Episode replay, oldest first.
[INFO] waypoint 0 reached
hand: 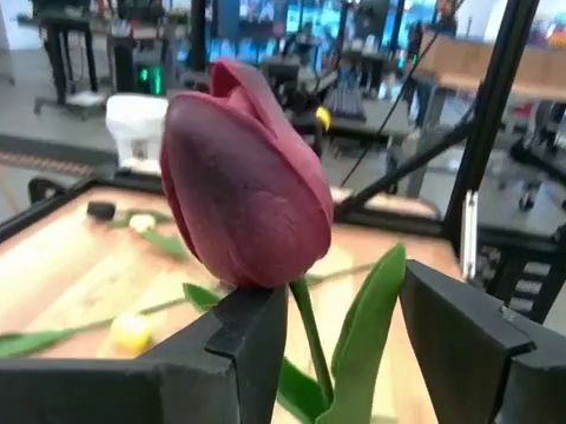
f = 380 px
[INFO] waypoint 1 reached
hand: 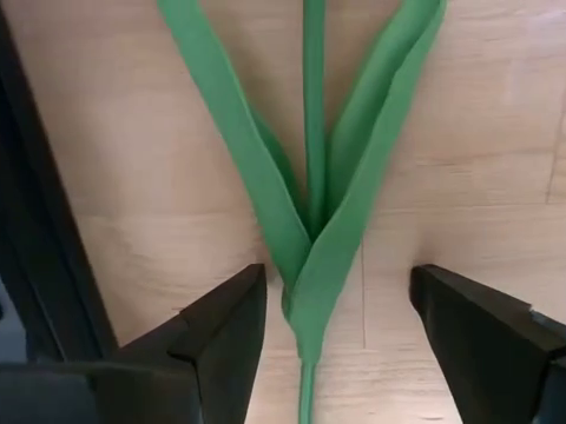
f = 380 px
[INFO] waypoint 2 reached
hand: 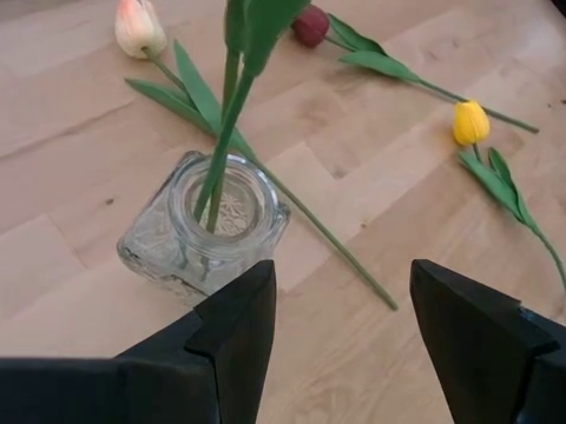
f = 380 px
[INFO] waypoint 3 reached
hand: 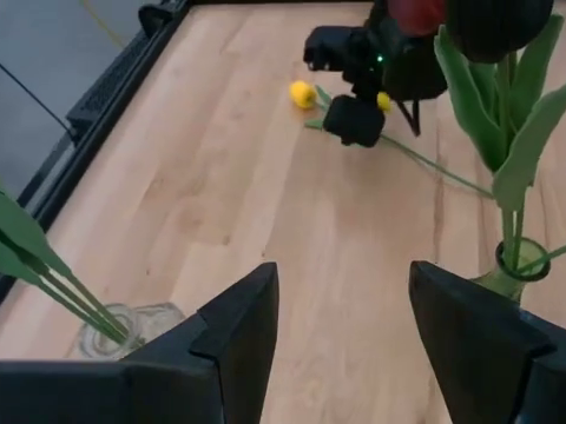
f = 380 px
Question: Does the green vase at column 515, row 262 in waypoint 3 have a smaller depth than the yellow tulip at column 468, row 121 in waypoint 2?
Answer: Yes

